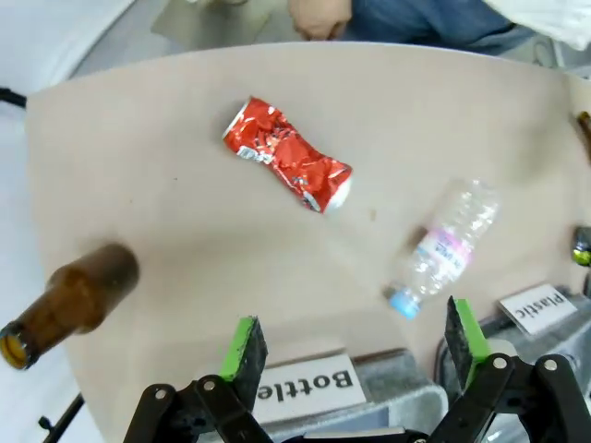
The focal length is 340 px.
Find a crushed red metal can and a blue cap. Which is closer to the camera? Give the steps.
Crushed red metal can: at (288, 168), depth ≈ 30.0 cm
Blue cap: at (404, 304), depth ≈ 33.4 cm
Compare the depths: 30.0 < 33.4
Closer to the camera: crushed red metal can
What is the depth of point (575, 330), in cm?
30.8
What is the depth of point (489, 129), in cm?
37.3
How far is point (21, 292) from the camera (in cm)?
76.5
